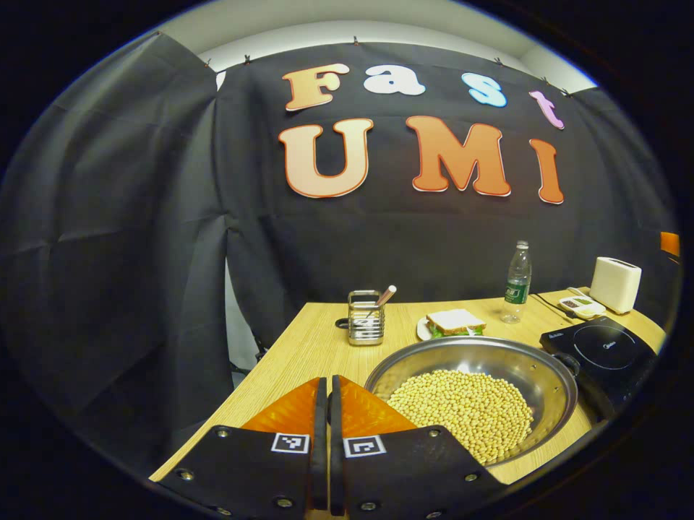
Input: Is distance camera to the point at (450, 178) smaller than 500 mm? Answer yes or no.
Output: No
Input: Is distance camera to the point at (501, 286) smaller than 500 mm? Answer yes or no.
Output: No
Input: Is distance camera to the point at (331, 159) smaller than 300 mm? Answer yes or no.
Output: No
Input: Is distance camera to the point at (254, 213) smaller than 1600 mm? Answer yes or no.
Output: Yes
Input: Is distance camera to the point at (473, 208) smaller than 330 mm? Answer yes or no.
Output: No
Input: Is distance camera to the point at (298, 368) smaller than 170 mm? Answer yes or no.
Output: No
